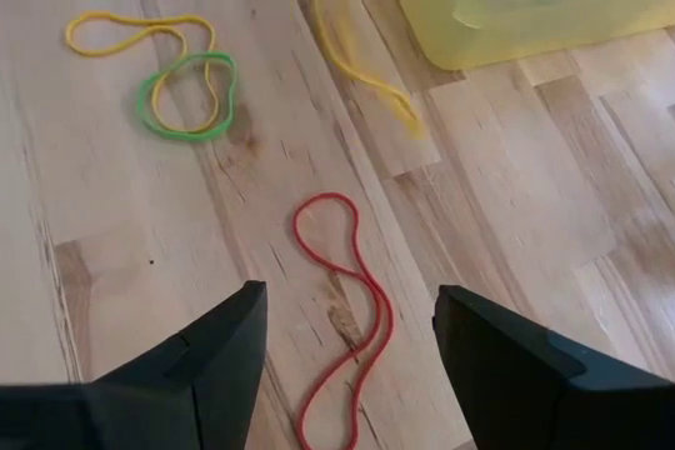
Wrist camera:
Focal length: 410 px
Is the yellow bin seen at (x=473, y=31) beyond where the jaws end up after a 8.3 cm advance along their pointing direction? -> yes
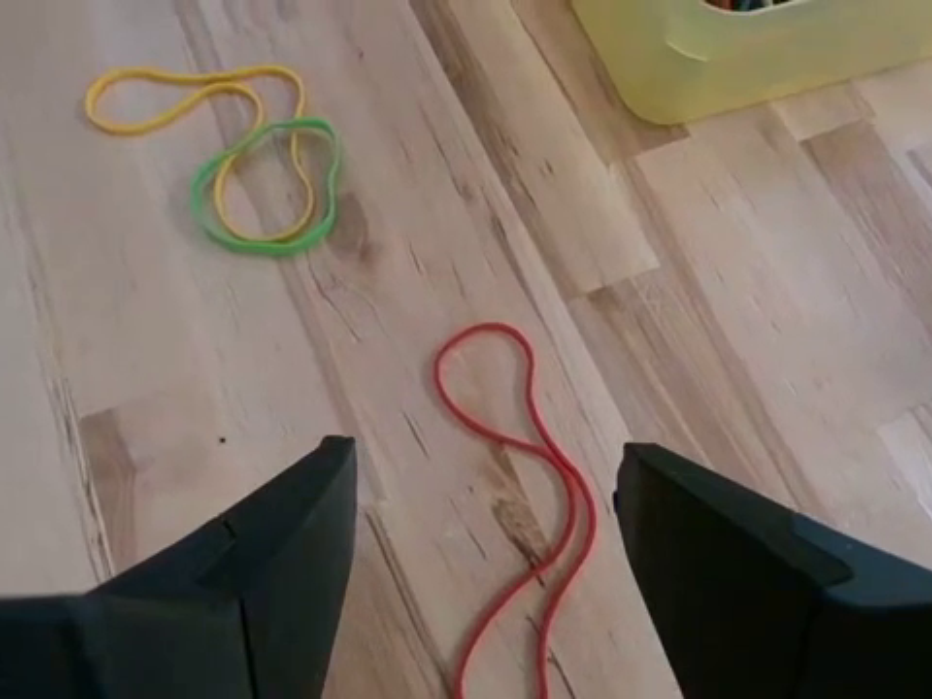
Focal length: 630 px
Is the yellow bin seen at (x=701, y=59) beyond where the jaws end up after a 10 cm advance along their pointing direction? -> yes
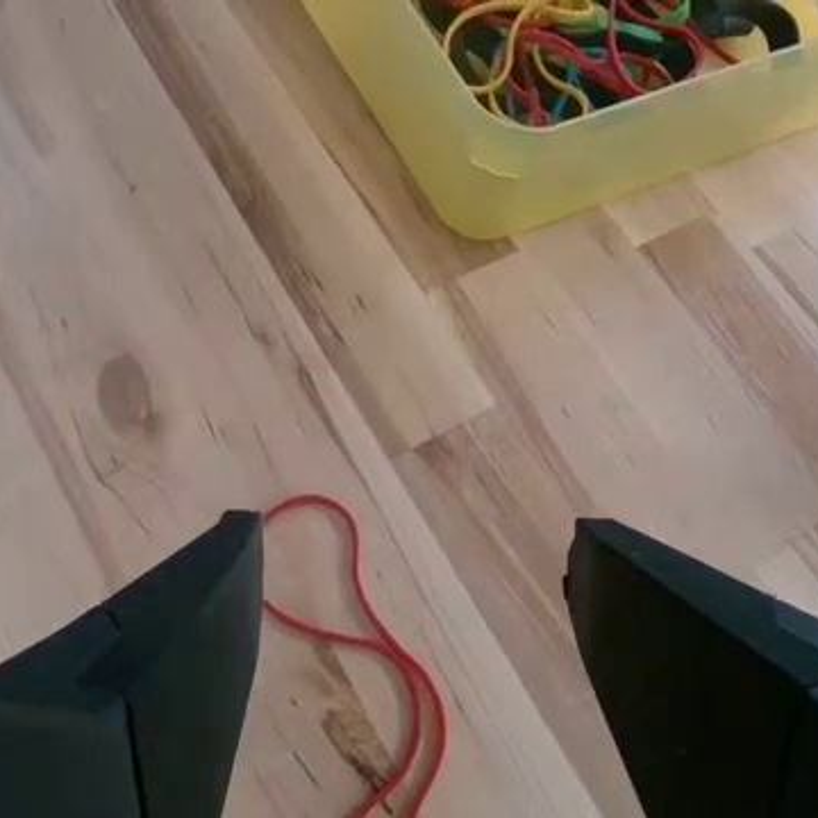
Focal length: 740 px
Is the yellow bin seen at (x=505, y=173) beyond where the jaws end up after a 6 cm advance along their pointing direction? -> yes
